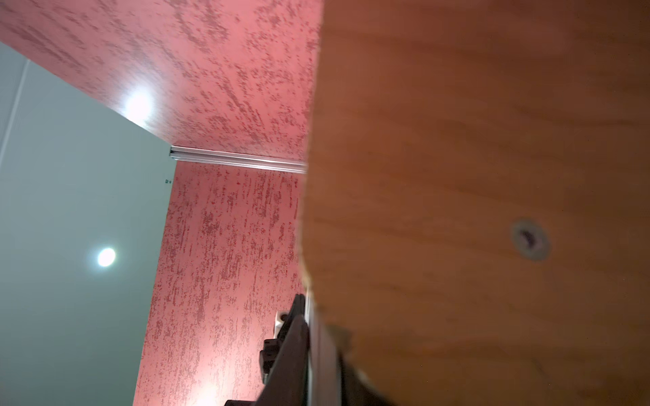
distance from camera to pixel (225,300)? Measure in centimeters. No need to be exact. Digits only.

80

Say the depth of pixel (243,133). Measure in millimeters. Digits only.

643

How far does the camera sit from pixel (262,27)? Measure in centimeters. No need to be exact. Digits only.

27

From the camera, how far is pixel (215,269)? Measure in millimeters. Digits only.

819

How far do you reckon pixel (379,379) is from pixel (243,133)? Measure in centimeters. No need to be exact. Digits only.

67

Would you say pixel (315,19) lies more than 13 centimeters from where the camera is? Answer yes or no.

yes

